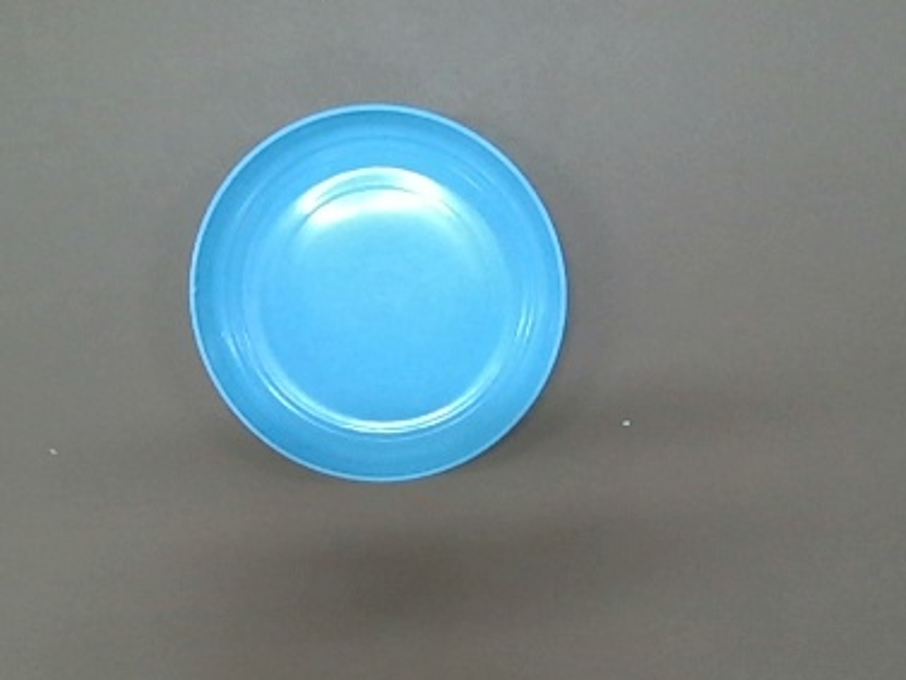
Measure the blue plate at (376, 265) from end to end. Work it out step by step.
True size: about 19.7 cm
Endpoints: (191, 293), (565, 293)
Size in the image = 565 - 191 = 374 px
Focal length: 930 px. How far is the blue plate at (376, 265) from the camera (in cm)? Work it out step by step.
Depth = focal length * true size / size in the image = 930 * 19.7 / 374 = 49.0 cm
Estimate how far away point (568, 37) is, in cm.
48.7
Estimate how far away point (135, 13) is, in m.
0.484
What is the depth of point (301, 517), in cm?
53.5
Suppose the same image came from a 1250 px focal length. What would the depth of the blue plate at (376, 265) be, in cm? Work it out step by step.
Depth = focal length * true size / size in the image = 1250 * 19.7 / 374 = 65.8 cm
